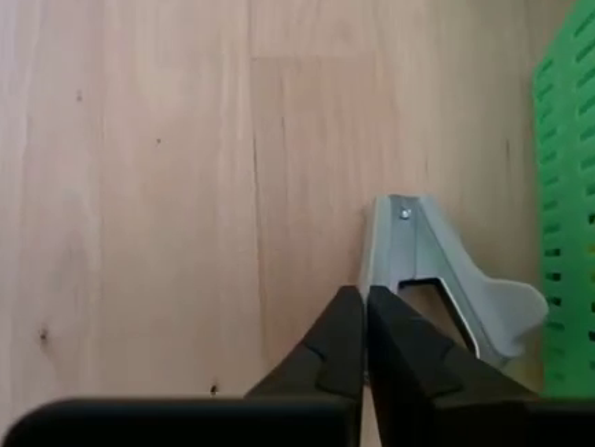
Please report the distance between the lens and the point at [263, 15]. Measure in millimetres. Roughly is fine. about 145 mm
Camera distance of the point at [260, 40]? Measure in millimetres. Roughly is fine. about 144 mm
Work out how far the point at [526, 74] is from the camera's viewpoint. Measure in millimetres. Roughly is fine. about 142 mm
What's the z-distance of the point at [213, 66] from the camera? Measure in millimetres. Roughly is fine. about 143 mm
